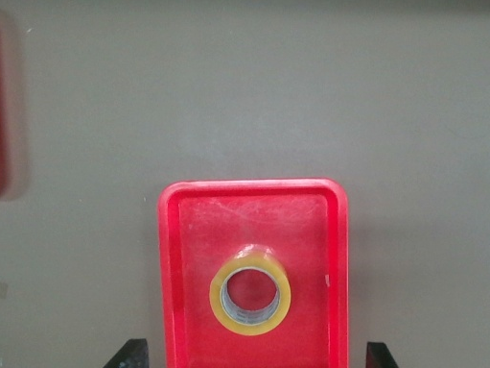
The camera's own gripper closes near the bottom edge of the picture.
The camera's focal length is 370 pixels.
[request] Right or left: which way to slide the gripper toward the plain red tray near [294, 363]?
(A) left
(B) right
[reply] B
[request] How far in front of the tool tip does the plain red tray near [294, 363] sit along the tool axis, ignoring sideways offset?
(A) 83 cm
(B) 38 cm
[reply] B
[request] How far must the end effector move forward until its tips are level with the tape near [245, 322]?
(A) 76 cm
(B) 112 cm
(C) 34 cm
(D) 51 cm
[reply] C
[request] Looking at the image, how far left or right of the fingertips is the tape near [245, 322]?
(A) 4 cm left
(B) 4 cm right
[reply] A
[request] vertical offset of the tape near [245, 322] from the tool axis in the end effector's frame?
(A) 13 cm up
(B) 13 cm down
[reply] B
